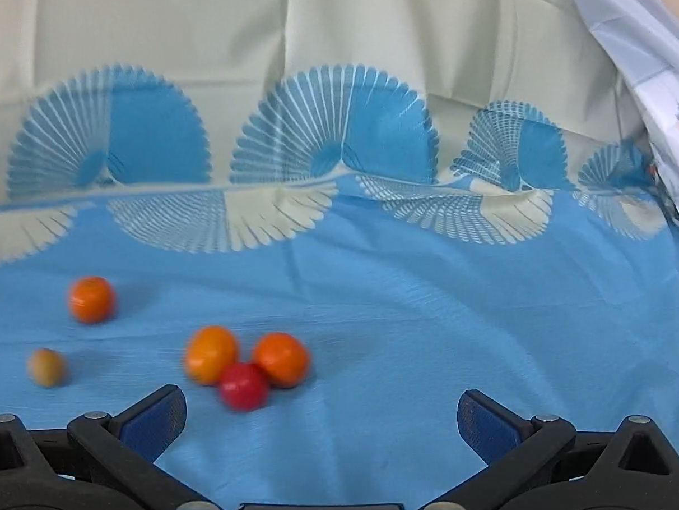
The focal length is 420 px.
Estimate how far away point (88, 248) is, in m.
0.371
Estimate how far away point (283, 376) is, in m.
0.251
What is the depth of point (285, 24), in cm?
42.4
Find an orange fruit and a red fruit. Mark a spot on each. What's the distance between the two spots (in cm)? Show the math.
Orange fruit: at (213, 347), depth ≈ 25.6 cm
Red fruit: at (243, 382), depth ≈ 24.1 cm
Offset across the image ≈ 2.9 cm
Depth offset = 25.6 − 24.1 = 1.5 cm
Distance = √(offset across the image² + depth offset²) = √(2.9² + 1.5²) = 3.3 cm
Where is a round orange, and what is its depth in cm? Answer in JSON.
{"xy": [91, 299], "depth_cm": 28.3}
